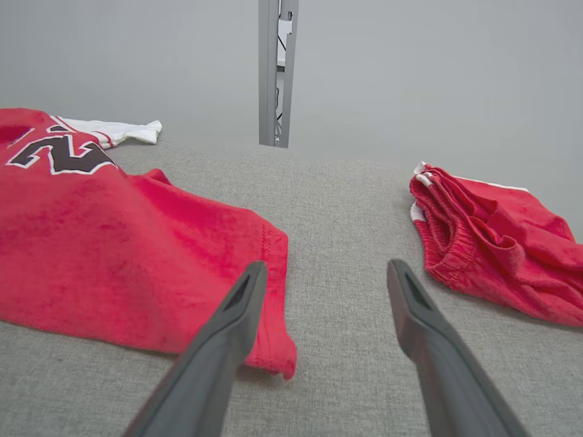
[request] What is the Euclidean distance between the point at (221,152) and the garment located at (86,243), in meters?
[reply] 0.207 meters
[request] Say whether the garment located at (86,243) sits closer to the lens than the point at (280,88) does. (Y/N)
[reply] Y
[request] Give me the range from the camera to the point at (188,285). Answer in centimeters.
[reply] Somewhere near 16.2 centimeters.
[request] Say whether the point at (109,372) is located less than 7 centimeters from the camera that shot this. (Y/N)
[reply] N
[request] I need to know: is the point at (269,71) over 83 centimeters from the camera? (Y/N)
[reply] N
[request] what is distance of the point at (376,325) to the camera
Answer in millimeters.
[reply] Roughly 171 millimeters from the viewpoint.
